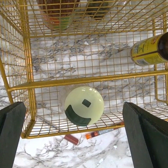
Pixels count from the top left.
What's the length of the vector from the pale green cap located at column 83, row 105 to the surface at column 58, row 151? Approximately 7.8 in.
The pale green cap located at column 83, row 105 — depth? It's 7.9 in away.
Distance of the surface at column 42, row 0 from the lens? 7.3 in, roughly.
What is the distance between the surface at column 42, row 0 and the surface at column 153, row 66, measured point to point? Roughly 10.4 in in a straight line.
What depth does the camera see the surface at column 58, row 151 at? The depth is 13.9 in.
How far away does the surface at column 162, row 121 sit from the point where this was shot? Close to 3.9 in.
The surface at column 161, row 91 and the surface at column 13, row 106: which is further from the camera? Probably the surface at column 161, row 91.
